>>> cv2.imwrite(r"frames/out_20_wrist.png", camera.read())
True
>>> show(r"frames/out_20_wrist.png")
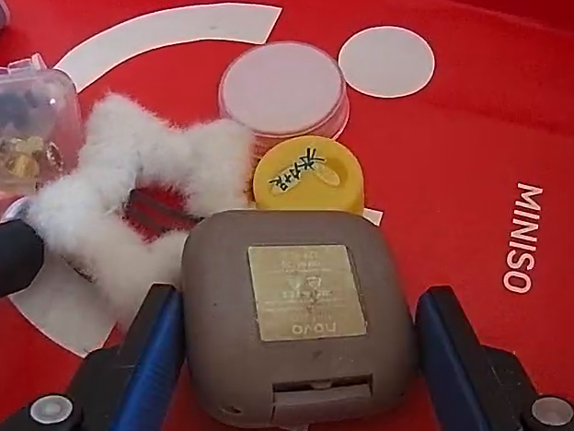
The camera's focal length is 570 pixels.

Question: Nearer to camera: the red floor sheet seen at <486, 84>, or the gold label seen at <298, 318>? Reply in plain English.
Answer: Should be the gold label.

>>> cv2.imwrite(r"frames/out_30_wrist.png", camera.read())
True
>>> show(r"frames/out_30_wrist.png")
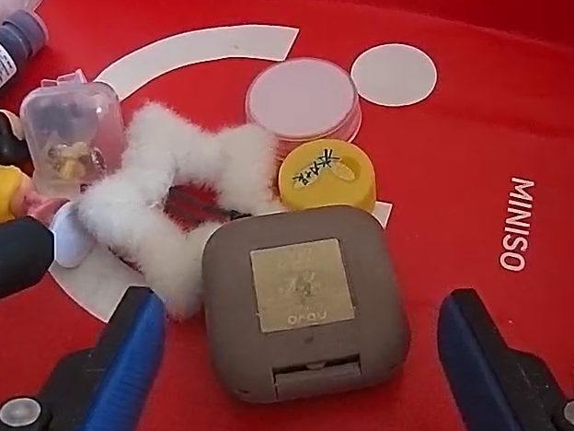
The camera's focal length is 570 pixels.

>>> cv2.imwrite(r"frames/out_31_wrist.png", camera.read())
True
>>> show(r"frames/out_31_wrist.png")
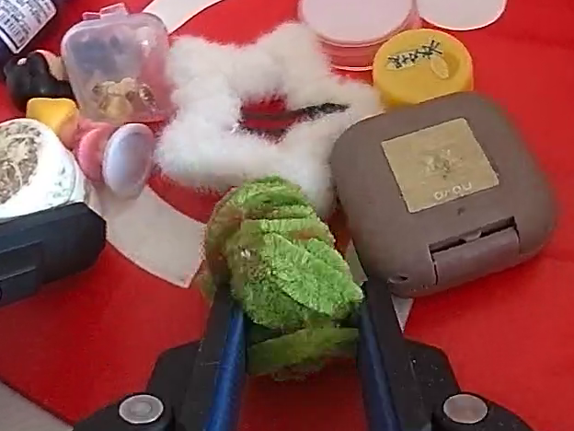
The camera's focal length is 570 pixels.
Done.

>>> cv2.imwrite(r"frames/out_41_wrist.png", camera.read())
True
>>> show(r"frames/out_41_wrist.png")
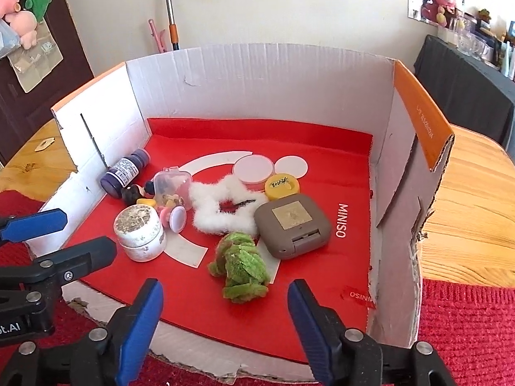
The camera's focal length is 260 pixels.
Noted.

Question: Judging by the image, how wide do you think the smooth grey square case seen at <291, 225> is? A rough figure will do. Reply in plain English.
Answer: Approximately 5 cm.

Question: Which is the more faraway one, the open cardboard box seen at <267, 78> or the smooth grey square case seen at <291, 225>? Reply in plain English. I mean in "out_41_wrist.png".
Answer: It's the open cardboard box.

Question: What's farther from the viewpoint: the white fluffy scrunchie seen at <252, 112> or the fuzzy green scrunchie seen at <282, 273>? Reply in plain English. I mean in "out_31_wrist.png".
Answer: The white fluffy scrunchie.

